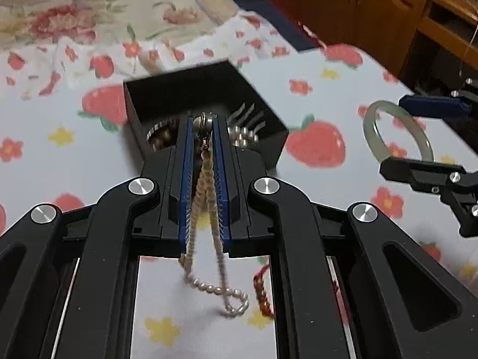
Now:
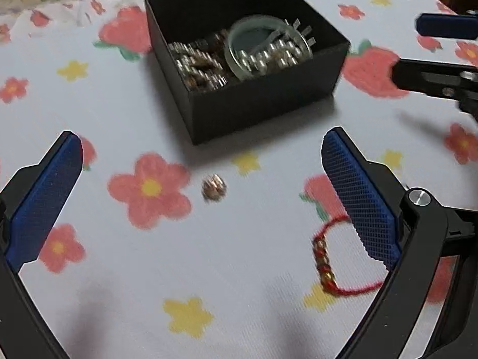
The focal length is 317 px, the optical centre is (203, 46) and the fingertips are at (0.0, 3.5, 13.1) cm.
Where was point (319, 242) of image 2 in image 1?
[258, 280]
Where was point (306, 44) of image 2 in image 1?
[256, 132]
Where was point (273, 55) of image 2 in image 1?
[229, 138]
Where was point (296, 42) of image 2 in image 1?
[249, 128]
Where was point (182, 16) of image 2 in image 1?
[153, 96]
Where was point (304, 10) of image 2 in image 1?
[257, 99]
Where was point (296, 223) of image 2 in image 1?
[241, 267]
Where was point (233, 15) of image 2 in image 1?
[198, 96]
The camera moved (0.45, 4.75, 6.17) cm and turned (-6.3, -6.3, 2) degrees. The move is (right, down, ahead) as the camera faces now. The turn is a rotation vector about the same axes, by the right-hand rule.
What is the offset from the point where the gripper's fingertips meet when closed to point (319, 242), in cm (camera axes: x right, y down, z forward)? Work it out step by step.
Match in image 1: (258, 280)
Lens distortion: too large to triangulate
Depth by eye ≈ 15.7 cm
Right of the camera ≈ 7.1 cm
Down from the camera ≈ 12.0 cm
From the fingertips = (right, down, depth) - fingertips = (7.1, 12.0, 15.7) - (0.0, 3.5, 13.1) = (7.1, 8.5, 2.6) cm
Would closing now pinch that exact spot? no
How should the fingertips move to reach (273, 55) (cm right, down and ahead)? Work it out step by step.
Match in image 1: (229, 138)
Lens distortion: small
Corrected for the turn = (229, 138) rotated by (6.3, 6.3, -2) degrees = (266, 101)
Disparity in y = 101 - 55 = 46 px
Pixels from centre = 101 - 46 = 55 px
Depth = (focal length · move down - pixels from centre · move ahead) / disparity = (317 · 4.75 - 55 · 6.17) / 46 = (1505.75 - 339.35) / 46 = 1166.4 / 46 = 25.4 cm
Right of the camera ≈ 5.8 cm
Down from the camera ≈ 0.8 cm
From the fingertips = (right, down, depth) - fingertips = (5.8, 0.8, 25.4) - (0.0, 3.5, 13.1) = (5.8, -2.7, 12.3) cm
Would closing now pinch that exact spot? no
